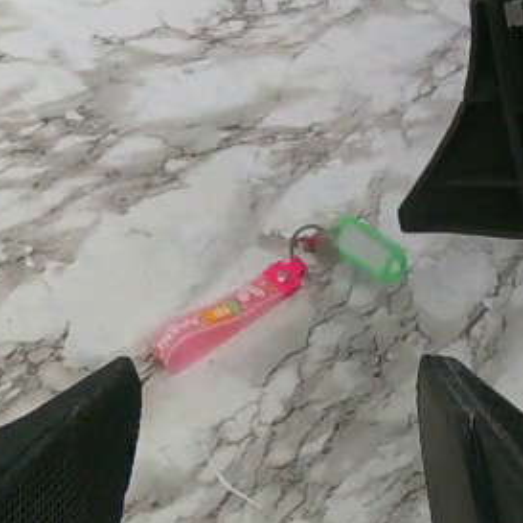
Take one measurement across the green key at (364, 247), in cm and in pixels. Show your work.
Physical size ≈ 5.3 cm
Edge pixels: (334, 226), (404, 275)
Size in the image = √((404 - 334)² + (275 - 226)²) = 85 px
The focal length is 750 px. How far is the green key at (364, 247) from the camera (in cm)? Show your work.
Distance from the camera = focal length · physical size / size in the image = 750 · 5.3 / 85 = 46.8 cm
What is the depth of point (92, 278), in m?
0.40
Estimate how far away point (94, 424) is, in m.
0.12
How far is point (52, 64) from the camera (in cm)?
49.7
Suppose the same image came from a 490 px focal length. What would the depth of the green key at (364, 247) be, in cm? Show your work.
Distance from the camera = focal length · physical size / size in the image = 490 · 5.3 / 85 = 30.6 cm
